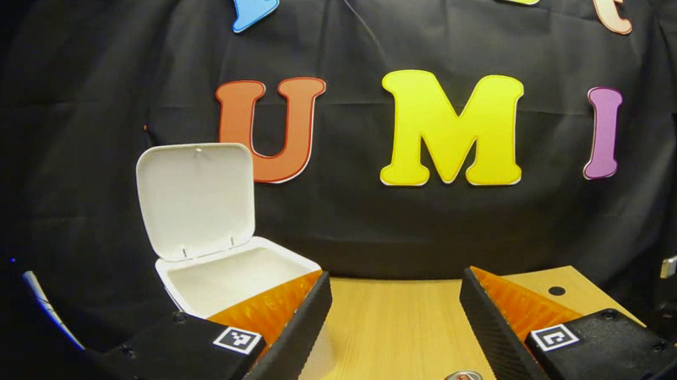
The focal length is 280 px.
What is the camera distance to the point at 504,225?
572mm

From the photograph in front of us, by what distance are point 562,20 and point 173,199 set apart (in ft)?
3.338

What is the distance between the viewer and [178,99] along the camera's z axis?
2.173 ft

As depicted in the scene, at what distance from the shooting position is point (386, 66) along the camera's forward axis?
1.816 feet

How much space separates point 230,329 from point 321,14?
2.410 ft

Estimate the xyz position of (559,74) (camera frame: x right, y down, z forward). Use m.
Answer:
(0.553, -0.331, 0.455)

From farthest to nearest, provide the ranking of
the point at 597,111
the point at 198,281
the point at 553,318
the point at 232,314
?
1. the point at 597,111
2. the point at 198,281
3. the point at 232,314
4. the point at 553,318

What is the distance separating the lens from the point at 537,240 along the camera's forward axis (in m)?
0.559

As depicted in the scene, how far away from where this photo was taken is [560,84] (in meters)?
0.460

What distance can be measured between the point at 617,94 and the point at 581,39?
0.215m

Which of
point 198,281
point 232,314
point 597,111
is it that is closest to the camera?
point 232,314

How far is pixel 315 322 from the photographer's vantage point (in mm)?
121

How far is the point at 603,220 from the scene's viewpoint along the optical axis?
496mm

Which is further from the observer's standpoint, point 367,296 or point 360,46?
point 367,296

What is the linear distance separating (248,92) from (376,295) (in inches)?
26.51

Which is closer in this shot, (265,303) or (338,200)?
(265,303)

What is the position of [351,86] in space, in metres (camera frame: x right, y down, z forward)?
(0.021, -0.269, 0.581)

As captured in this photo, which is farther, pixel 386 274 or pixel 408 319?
pixel 386 274

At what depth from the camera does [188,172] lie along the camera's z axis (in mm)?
338

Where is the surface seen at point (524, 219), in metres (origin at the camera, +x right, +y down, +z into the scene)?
(0.453, 0.096, 0.553)

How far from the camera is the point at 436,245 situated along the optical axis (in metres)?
0.634

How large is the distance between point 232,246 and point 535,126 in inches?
27.72

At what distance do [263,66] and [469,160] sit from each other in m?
0.581
